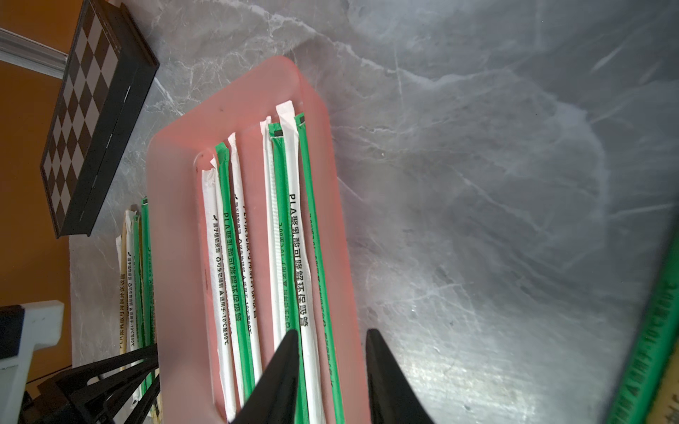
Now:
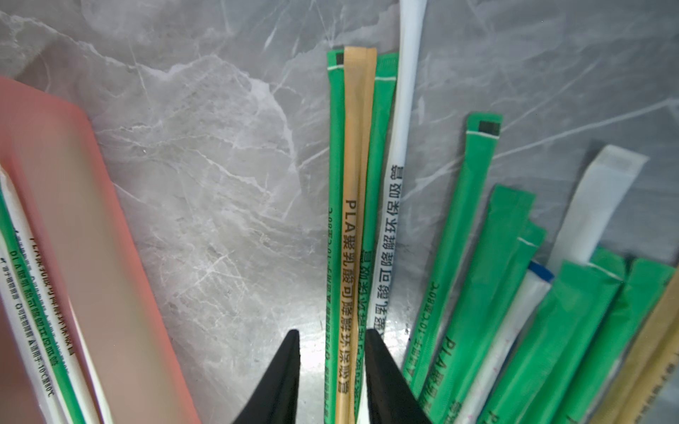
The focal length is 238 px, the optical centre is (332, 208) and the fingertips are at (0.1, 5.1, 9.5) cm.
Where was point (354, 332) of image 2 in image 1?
out of view
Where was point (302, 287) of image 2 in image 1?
[571, 356]
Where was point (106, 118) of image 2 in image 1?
[346, 116]
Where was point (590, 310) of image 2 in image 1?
out of view
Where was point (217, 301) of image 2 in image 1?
[431, 327]
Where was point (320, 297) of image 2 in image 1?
[598, 377]
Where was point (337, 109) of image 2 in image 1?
out of view
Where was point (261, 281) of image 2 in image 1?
[503, 327]
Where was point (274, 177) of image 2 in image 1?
[562, 218]
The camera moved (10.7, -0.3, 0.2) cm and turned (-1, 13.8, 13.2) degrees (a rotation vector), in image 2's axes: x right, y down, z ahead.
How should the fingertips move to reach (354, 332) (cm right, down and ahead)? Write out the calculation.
Match in image 1: out of view, so can't triangulate
Depth by eye ≈ 12.2 cm
Right of the camera ≈ 1.1 cm
Down from the camera ≈ 6.0 cm
From the fingertips = (right, down, depth) - fingertips = (1.1, 6.0, 12.2) - (0.1, 5.1, 9.5) = (1.0, 0.9, 2.7) cm
Is that point where the fingertips would close? no
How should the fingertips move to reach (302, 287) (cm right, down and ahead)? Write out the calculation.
Match in image 1: (571, 356)
Lens distortion: small
With the camera's turn undone = (571, 356) rotated by (1, -13.8, -13.2) degrees = (496, 283)
Shift in x = 496 - 302 = 194 px
Pixels from centre = 496 - 332 = 164 px
Depth = (focal length * move right - pixels from centre * move ahead) / shift = (238 * 10.7 - 164 * 0.2) / 194 = (2546.6 - 32.8) / 194 = 2513.8 / 194 = 13.0 cm
Right of the camera ≈ -1.6 cm
Down from the camera ≈ 4.1 cm
From the fingertips = (right, down, depth) - fingertips = (-1.6, 4.1, 13.0) - (0.1, 5.1, 9.5) = (-1.7, -1.0, 3.5) cm
Is that point where the fingertips would close? no
